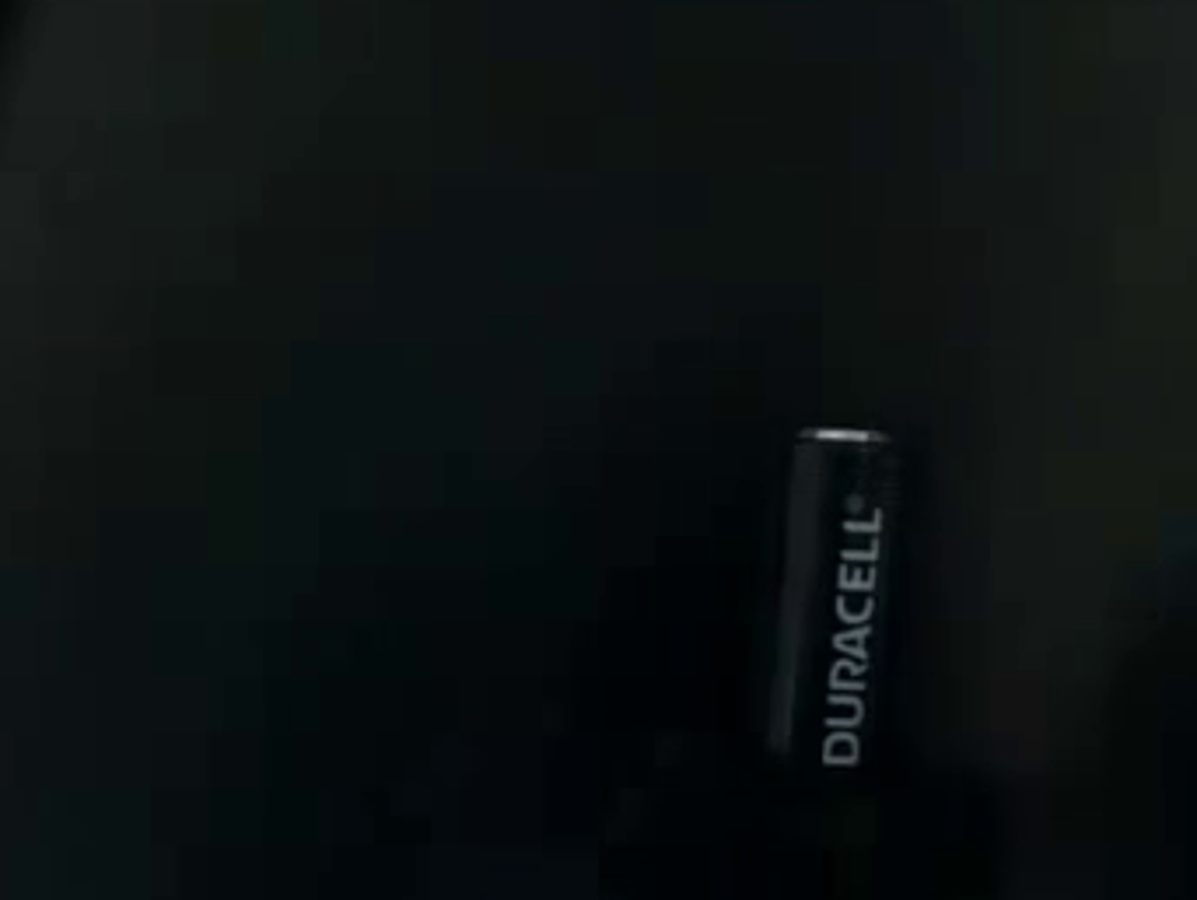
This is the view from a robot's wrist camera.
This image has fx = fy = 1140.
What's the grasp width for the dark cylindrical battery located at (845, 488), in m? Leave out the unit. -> 0.011
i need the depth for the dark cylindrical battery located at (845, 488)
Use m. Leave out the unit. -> 0.113
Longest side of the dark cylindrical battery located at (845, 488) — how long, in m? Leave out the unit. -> 0.035
